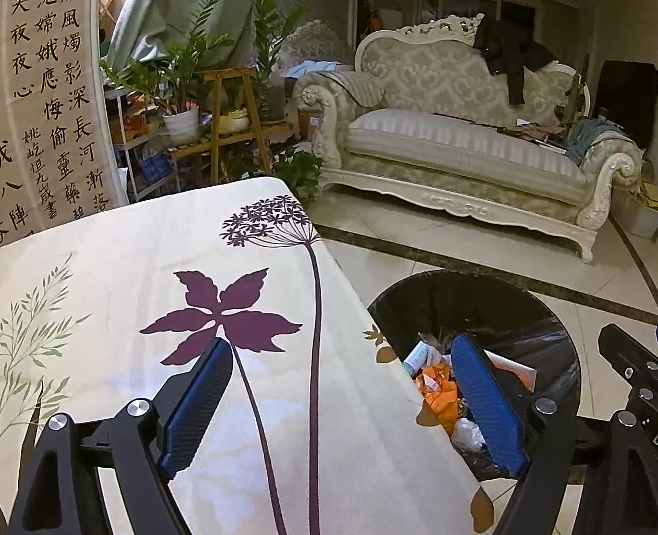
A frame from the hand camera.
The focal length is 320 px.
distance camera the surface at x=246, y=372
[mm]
About 215 mm.
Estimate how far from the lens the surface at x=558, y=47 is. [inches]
About 119.7 in.
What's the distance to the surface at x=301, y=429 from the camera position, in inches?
About 7.2 in.
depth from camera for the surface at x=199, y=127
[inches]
About 44.6 in.
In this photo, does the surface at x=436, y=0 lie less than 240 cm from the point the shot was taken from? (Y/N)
N.
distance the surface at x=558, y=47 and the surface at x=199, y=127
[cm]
About 525.7 cm.
